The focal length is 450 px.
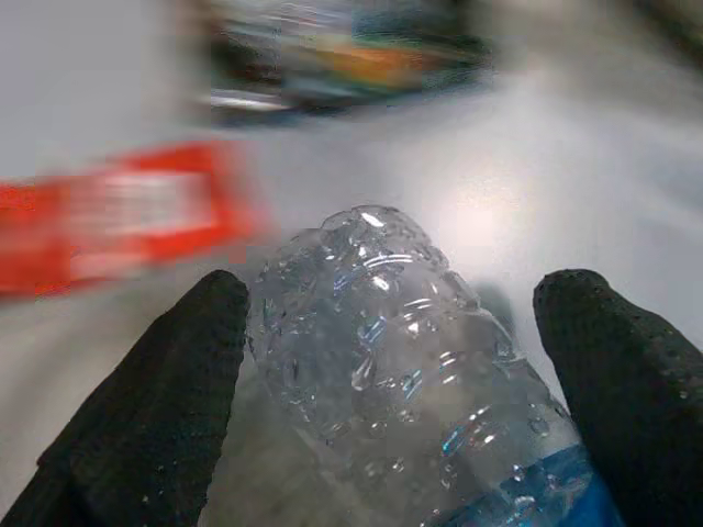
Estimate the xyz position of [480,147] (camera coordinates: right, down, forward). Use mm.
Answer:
(49, -44, 173)

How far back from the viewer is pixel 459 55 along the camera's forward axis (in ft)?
0.574

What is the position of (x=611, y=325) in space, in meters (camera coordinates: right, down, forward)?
(0.043, 0.011, 0.074)

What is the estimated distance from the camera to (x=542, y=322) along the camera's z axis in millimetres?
91

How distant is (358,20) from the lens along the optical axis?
0.176m

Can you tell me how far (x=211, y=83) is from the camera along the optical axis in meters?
0.164

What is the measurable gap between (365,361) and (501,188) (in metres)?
0.101

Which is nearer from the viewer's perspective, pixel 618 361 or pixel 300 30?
pixel 618 361

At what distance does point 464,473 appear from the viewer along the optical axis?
7.7 cm

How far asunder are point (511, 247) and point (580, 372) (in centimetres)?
7.7

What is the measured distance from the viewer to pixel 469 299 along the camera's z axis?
0.356ft

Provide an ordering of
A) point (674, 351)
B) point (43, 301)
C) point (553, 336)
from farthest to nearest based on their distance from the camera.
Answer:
point (43, 301)
point (553, 336)
point (674, 351)

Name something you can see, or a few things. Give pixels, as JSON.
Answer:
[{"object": "clear crumpled plastic bottle", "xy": [412, 372]}]

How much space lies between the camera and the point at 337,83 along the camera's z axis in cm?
16.2

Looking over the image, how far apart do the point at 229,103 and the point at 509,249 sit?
110 mm

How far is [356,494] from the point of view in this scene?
0.280 ft

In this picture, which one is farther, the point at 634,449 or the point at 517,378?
the point at 517,378
